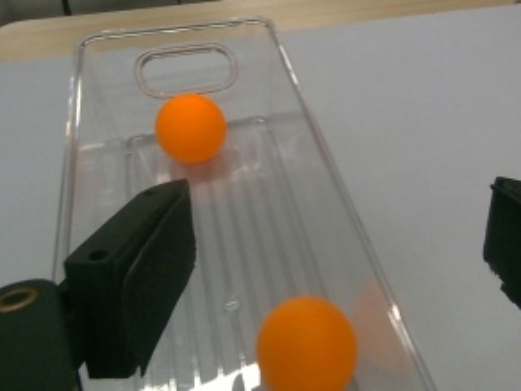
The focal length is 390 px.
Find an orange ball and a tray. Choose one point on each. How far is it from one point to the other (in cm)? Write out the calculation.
Orange ball: pixel (305, 341), depth ≈ 14.5 cm
Tray: pixel (284, 249), depth ≈ 20.9 cm
Gap across the image ≈ 2.5 cm
Depth gap = 20.9 - 14.5 = 6.4 cm
Straight-line distance = sqrt(gap across the image^2 + depth gap^2) = sqrt(2.5^2 + 6.4^2) = 6.9 cm
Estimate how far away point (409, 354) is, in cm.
11.3
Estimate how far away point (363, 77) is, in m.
0.303
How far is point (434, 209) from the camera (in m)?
0.231
